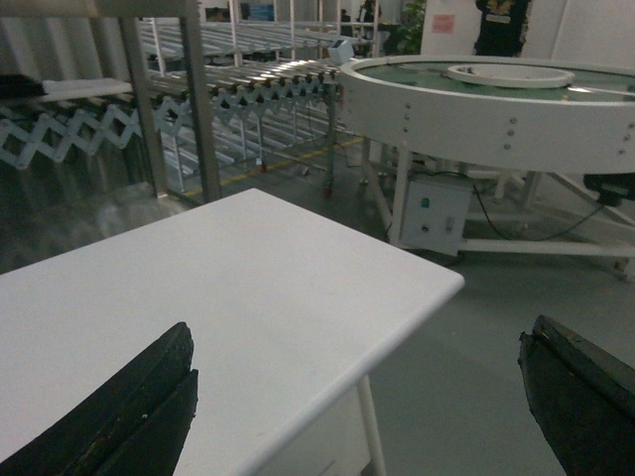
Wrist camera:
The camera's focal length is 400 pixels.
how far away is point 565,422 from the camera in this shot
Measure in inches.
3.5 inches.
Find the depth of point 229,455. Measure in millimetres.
342 millimetres.
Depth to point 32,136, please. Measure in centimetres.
123.5 centimetres.
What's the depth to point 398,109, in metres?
1.609 metres.
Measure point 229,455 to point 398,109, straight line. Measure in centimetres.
151.1 centimetres.
